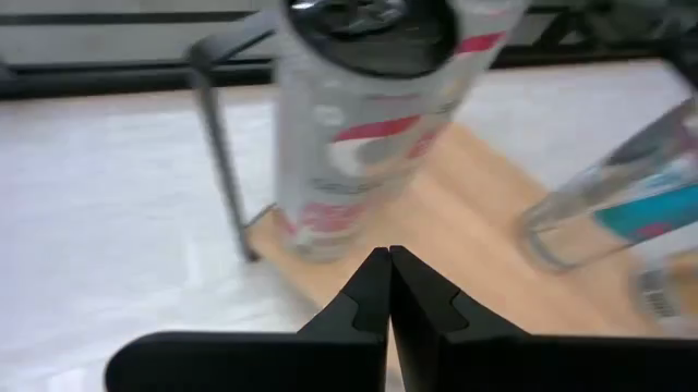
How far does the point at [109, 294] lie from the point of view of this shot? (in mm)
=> 236 mm
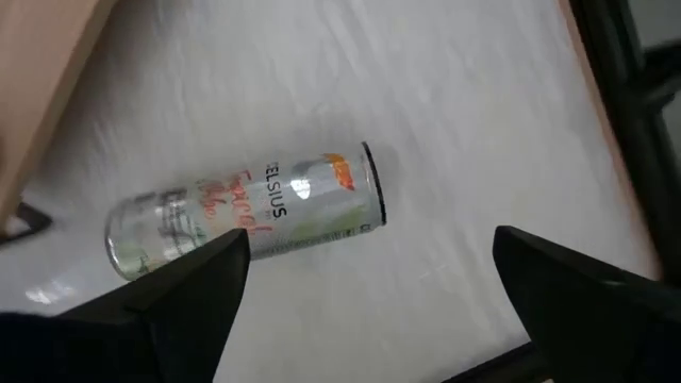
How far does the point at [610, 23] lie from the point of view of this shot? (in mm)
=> 218 mm
